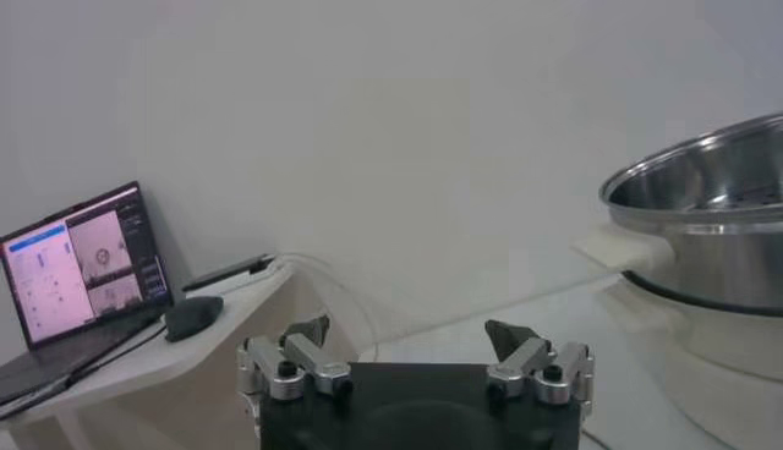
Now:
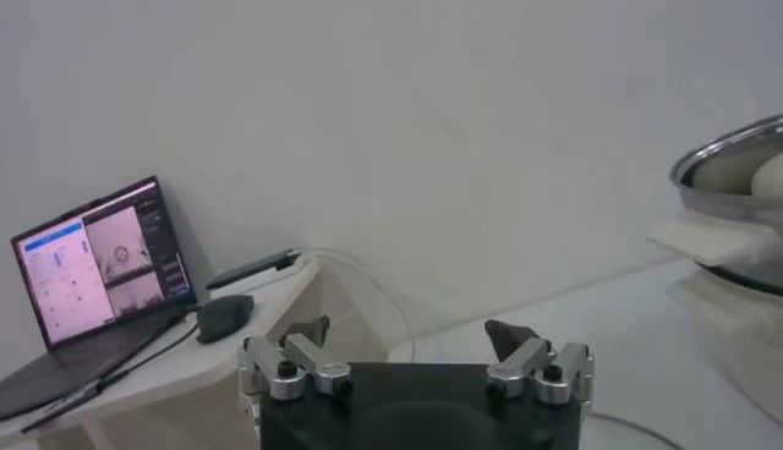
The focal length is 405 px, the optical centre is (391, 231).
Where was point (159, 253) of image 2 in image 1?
[139, 256]
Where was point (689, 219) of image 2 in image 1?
[608, 230]
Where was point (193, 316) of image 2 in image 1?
[164, 316]
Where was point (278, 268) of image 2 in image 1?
[251, 272]
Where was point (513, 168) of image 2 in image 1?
[477, 179]
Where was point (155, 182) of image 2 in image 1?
[137, 187]
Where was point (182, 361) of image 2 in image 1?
[150, 357]
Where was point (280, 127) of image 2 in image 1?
[257, 137]
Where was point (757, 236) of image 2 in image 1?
[654, 246]
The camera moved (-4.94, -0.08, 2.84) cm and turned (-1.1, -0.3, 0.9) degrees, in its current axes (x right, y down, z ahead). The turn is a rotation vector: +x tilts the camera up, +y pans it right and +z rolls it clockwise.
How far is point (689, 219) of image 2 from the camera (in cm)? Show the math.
Same point in image 1: (608, 230)
Lens distortion: small
Corrected for the turn = (608, 230) rotated by (1.1, 0.3, -0.9) degrees = (611, 219)
Disparity in x = 611 − 689 = -78 px
Pixels from centre = 611 − 391 = 220 px
Depth = (focal length × move right − pixels from centre × move ahead) ÷ disparity = (405 × (-4.94) − 220 × 2.84) ÷ (-78) = (-2000.7 − 624.8) ÷ (-78) = -2625.5 ÷ (-78) = 33.7 cm
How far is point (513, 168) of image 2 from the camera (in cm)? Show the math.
Same point in image 1: (477, 179)
Lens distortion: small
Corrected for the turn = (477, 179) rotated by (1.1, 0.3, -0.9) degrees = (479, 170)
Disparity in x = 479 − 513 = -34 px
Pixels from centre = 479 − 391 = 88 px
Depth = (focal length × move right − pixels from centre × move ahead) ÷ disparity = (405 × (-4.94) − 88 × 2.84) ÷ (-34) = (-2000.7 − 249.92) ÷ (-34) = -2250.62 ÷ (-34) = 66.2 cm
